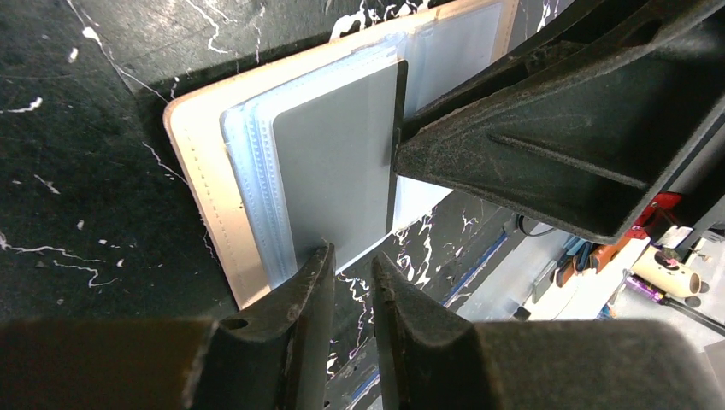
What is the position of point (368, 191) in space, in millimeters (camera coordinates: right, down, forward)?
(5, -7, 155)

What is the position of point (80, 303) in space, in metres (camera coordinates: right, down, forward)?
(-0.075, 0.026, 0.100)

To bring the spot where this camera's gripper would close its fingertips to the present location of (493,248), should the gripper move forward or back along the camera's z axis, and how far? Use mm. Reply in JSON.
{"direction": "forward", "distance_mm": 225}

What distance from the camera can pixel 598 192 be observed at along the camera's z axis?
127mm

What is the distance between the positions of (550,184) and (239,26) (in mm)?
111

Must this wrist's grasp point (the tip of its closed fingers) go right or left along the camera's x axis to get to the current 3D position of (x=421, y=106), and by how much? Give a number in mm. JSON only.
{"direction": "right", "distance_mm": 29}

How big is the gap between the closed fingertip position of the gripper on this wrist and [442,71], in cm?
8.4

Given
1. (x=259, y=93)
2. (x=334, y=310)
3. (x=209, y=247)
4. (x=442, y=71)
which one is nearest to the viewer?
(x=259, y=93)

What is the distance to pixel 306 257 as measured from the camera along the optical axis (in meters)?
0.149

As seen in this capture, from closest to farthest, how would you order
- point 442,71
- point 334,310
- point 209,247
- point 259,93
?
point 259,93 < point 209,247 < point 442,71 < point 334,310

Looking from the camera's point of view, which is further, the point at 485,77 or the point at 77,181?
the point at 485,77

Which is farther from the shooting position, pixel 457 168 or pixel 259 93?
pixel 457 168

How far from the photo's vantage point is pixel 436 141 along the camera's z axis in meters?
0.126

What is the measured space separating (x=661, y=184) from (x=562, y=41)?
0.185 feet

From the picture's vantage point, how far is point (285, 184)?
121 millimetres

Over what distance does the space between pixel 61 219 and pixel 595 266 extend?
0.901 meters

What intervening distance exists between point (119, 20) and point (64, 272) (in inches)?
2.47

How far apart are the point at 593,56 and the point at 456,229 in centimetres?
18.0

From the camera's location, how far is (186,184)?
0.340 ft

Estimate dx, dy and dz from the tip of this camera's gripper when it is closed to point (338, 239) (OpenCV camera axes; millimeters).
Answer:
(-5, -4, 9)

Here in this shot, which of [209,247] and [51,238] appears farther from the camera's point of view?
[209,247]

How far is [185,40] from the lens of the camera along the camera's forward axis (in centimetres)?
8.5

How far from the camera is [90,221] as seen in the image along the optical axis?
0.090 metres

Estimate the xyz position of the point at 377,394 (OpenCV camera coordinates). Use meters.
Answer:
(0.020, 0.176, 0.349)

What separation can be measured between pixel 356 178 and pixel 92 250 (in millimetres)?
88

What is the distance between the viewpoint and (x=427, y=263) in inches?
10.53

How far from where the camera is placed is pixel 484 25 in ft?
0.519
